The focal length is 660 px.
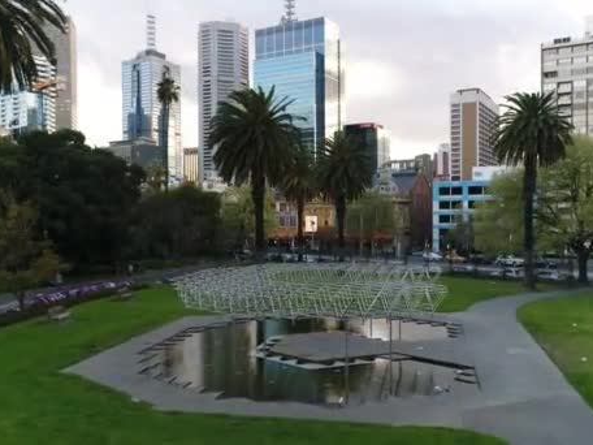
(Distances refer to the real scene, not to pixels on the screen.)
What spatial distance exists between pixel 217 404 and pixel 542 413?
7581 millimetres

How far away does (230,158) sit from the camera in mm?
49927

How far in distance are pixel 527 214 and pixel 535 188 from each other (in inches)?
163

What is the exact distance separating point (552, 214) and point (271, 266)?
81.0 feet

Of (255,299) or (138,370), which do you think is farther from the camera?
(255,299)

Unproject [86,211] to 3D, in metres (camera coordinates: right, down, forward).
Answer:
(-18.19, -0.96, 58.43)

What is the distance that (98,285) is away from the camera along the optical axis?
162 feet

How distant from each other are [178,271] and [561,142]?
40.7 metres

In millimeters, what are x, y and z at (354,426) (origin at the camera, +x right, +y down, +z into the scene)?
(1218, 4282, 13894)

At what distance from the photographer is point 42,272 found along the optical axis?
106 ft

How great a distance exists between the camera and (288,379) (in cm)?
1911

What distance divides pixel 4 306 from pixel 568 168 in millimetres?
42736

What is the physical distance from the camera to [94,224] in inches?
2335

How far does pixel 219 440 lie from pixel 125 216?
52.4m

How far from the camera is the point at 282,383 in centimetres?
1859

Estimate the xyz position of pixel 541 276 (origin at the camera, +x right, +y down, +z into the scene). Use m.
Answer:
(22.52, 4.96, 59.87)

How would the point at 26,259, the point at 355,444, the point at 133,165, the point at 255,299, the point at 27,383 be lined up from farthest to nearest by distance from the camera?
the point at 133,165 → the point at 26,259 → the point at 255,299 → the point at 27,383 → the point at 355,444

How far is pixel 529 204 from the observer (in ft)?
160

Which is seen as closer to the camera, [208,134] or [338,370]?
[338,370]

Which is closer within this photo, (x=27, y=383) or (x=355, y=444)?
(x=355, y=444)

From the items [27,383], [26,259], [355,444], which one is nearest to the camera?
[355,444]

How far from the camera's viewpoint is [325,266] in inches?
1948

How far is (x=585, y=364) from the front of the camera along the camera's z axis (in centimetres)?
2031
